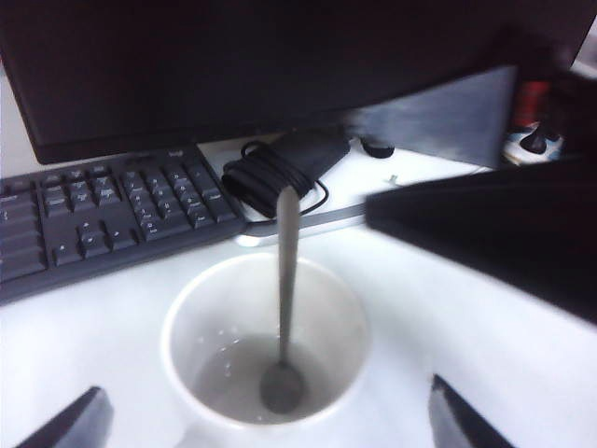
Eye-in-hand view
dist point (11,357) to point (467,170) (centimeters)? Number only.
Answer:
47.6
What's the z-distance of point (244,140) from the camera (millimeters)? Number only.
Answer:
498
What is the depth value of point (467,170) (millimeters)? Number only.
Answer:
510
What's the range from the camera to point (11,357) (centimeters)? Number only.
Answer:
27.7
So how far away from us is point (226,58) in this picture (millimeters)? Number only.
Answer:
302
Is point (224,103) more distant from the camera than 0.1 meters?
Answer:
yes
